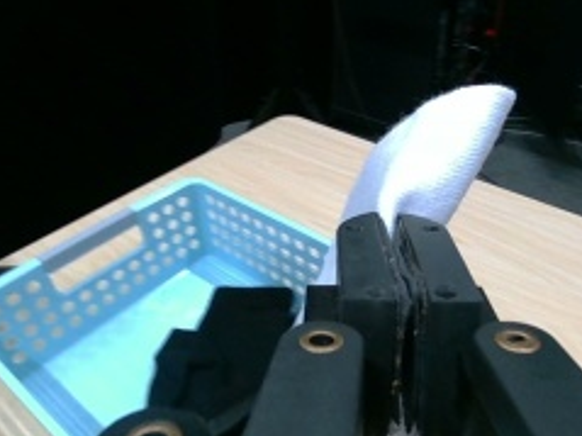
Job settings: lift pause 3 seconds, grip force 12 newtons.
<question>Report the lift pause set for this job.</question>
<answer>3 seconds</answer>
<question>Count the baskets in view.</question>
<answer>There is one basket in view.</answer>
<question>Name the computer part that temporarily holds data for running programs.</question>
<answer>RAM</answer>
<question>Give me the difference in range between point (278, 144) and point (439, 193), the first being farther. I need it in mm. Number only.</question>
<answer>565</answer>
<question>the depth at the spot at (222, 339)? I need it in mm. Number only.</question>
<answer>402</answer>
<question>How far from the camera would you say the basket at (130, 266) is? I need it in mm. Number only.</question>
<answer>454</answer>
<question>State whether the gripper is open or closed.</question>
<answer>The gripper is closed.</answer>
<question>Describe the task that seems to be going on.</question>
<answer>The gripper seems to be moving a white cloth item to or from a basket on the table.</answer>
